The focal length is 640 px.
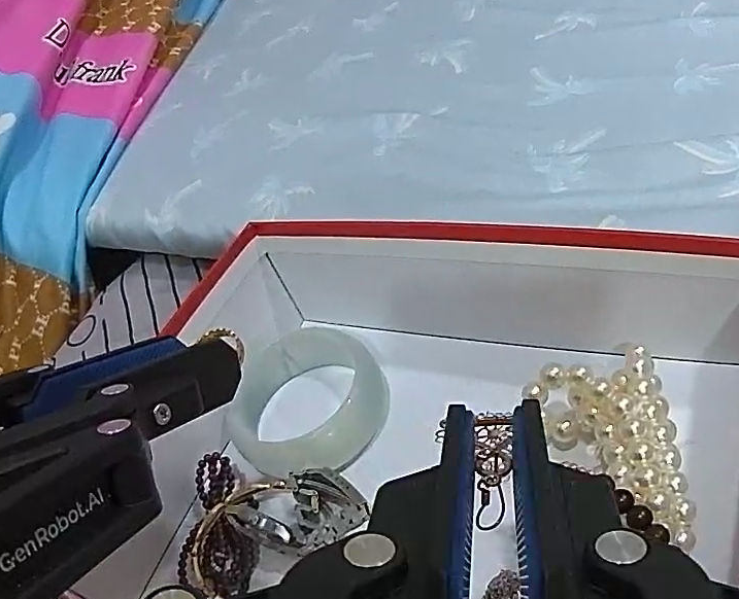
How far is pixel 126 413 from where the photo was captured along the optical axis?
0.400 feet

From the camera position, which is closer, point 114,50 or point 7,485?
point 7,485

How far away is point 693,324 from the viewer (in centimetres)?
21.5

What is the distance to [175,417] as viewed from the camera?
0.504ft

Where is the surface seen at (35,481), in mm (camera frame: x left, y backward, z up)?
(52, -85, -27)

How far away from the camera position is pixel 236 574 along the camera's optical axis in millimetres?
229

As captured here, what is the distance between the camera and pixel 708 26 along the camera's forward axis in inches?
13.53

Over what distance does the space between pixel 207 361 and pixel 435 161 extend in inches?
7.70

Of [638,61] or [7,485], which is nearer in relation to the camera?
[7,485]

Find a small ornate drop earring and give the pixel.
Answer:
(490,453)

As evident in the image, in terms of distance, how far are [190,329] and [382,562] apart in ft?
0.681

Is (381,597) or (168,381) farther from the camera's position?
(168,381)

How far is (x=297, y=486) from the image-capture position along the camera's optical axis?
9.51 inches

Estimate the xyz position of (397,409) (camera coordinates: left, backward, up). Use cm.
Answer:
(-1.1, -26.9, -4.6)

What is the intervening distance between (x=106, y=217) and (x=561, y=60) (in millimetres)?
322

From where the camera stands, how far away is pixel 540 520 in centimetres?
8.6

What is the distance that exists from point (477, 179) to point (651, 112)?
0.100m

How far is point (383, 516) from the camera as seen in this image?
93mm
